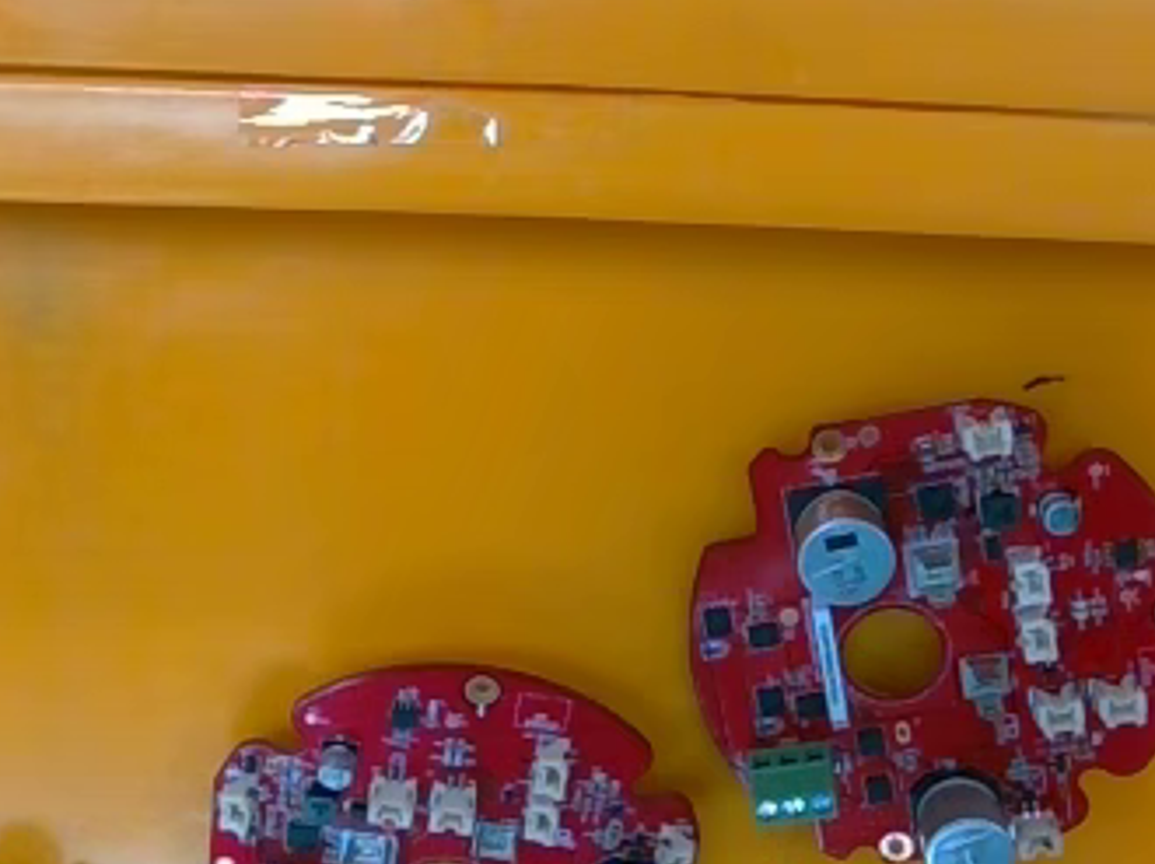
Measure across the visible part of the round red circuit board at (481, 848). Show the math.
Real span ≈ 9.1 cm
Opposite edges: (211, 848), (694, 848)
Span in pixels = 694 − 211 = 483 px
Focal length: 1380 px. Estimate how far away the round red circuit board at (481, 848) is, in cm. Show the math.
Distance = focal length × real span ÷ span in pixels = 1380 × 9.1 ÷ 483 = 26.0 cm
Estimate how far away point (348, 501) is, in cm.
24.9
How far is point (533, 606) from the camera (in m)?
0.257
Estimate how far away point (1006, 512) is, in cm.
24.0
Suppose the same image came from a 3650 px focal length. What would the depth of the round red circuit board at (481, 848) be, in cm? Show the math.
Distance = focal length × real span ÷ span in pixels = 3650 × 9.1 ÷ 483 = 68.8 cm
